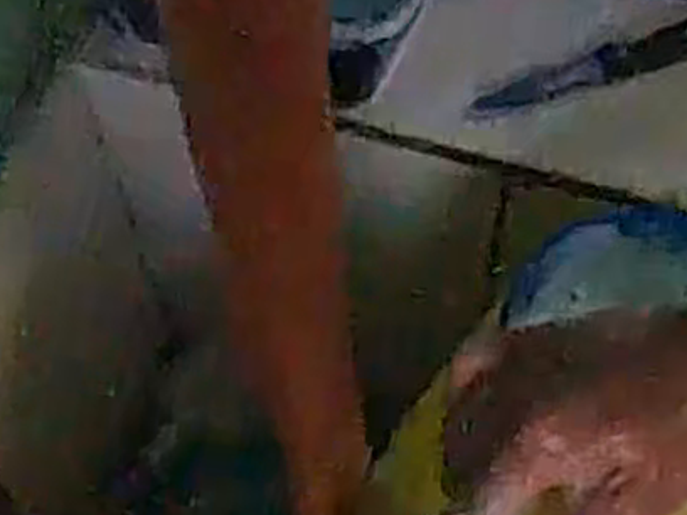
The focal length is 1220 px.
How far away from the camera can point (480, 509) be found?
0.461 meters

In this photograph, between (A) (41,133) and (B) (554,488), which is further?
(A) (41,133)

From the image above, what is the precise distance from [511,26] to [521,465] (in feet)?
0.946

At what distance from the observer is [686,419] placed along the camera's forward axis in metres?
0.450

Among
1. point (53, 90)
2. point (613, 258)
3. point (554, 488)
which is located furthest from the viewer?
point (53, 90)

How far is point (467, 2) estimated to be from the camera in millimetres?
664

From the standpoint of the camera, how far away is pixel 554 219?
0.628 meters

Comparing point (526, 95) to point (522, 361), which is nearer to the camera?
point (522, 361)

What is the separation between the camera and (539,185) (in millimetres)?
627

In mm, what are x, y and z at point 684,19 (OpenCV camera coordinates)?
(184, -129, 665)

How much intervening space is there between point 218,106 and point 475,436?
23.5 centimetres

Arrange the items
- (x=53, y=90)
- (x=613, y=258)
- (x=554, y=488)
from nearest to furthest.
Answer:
(x=554, y=488) < (x=613, y=258) < (x=53, y=90)

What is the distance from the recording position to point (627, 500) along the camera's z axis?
0.449 metres

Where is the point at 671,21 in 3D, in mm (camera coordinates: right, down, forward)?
(177, -128, 665)

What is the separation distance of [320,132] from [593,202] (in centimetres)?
14.4

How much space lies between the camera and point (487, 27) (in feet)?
2.176

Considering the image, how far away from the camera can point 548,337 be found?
1.627 ft

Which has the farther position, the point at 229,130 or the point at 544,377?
the point at 229,130

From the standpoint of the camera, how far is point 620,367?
18.57 inches

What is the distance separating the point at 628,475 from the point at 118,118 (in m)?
0.310

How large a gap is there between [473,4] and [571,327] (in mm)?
237

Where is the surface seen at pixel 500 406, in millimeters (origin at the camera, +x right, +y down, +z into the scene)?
(62, 59, 480)

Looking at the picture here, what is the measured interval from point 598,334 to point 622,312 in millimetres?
13
